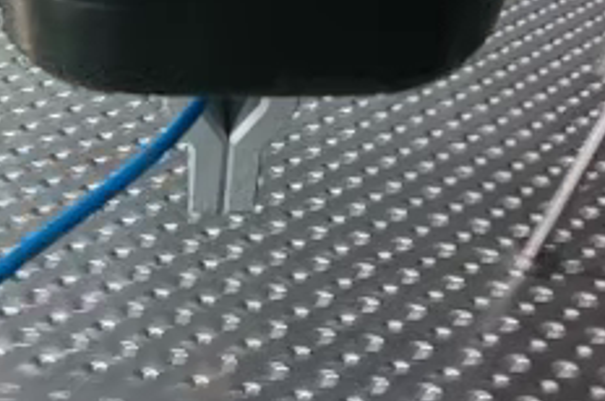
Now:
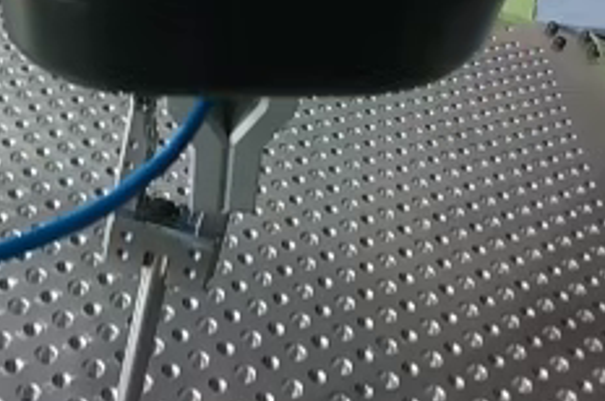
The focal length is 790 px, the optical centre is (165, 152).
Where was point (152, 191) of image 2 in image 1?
hidden
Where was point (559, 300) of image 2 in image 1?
out of view
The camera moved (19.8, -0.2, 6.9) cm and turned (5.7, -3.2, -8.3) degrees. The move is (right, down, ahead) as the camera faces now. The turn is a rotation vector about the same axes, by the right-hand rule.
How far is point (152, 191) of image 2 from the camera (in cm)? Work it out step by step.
Same point in image 1: hidden, so can't triangulate
Estimated depth ≈ 42.1 cm
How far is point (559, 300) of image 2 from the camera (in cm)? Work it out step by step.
Same point in image 1: out of view, so can't triangulate
Estimated depth ≈ 40.3 cm
